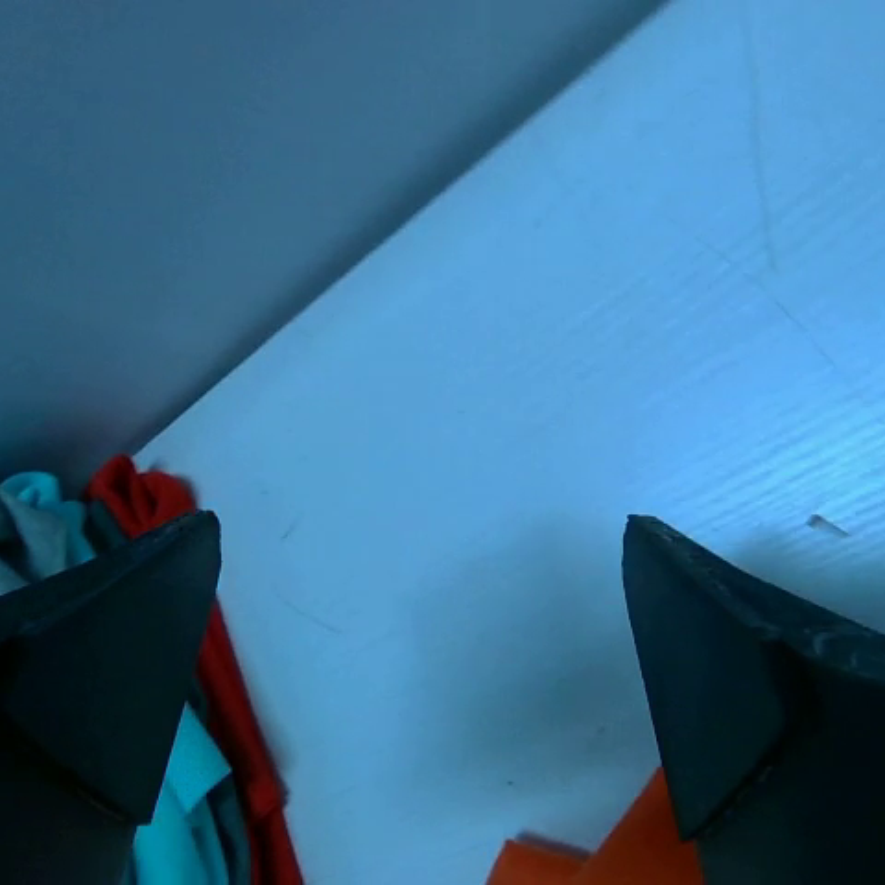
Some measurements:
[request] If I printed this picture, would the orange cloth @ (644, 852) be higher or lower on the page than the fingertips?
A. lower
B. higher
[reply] A
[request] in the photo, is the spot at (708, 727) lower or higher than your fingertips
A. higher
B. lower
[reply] B
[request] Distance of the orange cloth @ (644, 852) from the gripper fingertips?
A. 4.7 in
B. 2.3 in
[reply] A
